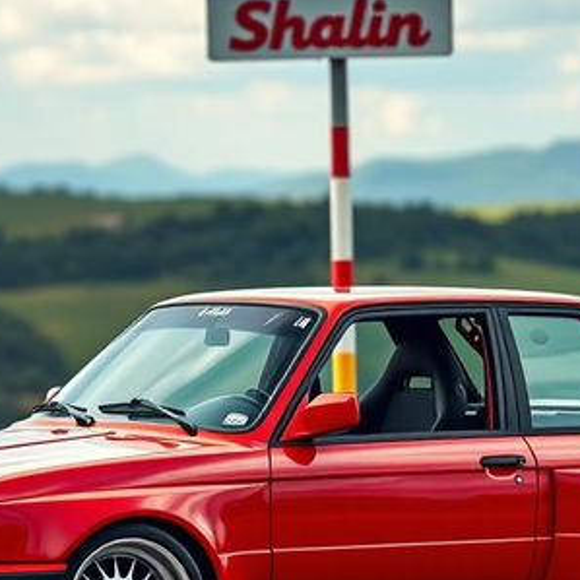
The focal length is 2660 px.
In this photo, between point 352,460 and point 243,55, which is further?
point 243,55

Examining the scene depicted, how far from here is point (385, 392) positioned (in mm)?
11224

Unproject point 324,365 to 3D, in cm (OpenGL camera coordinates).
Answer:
(14, -31, -1084)

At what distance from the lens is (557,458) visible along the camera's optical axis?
11044mm

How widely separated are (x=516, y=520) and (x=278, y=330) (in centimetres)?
126

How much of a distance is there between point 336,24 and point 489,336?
5940 mm

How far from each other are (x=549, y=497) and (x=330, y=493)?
1052 mm

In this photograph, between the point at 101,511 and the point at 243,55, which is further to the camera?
the point at 243,55

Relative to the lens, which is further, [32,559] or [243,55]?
[243,55]

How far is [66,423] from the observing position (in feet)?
36.7

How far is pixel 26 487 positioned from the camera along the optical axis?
9964mm

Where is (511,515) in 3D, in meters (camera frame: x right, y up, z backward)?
(0.91, -0.93, -10.90)

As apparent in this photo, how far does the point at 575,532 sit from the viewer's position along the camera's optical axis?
11.1m

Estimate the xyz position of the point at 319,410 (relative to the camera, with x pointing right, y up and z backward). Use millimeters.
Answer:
(114, -473, -10438)

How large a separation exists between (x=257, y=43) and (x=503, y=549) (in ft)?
21.8

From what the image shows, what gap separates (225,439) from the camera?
34.6ft

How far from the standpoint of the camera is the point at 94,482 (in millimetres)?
10031

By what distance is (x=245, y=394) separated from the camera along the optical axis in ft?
35.4

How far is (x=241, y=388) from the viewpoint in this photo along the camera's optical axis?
427 inches

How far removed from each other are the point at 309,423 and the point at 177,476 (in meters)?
0.61

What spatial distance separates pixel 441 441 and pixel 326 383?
0.73 m
